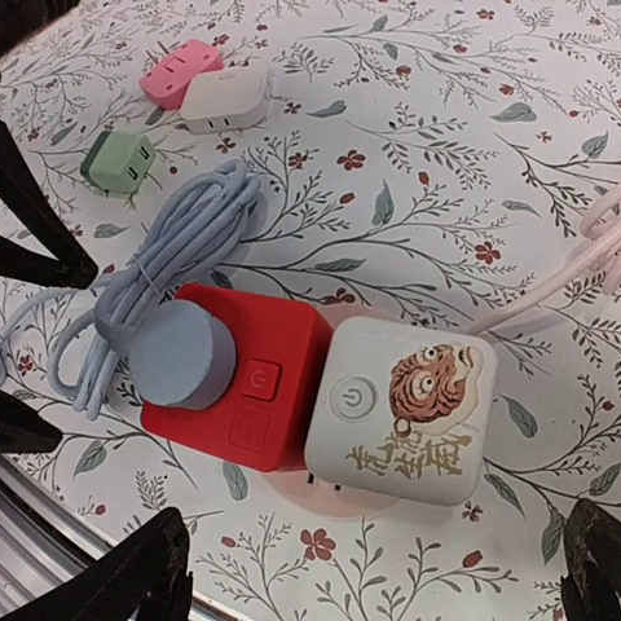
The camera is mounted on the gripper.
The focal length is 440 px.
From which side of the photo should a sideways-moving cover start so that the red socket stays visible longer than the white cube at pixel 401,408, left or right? right
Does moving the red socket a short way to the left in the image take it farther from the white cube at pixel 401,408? yes
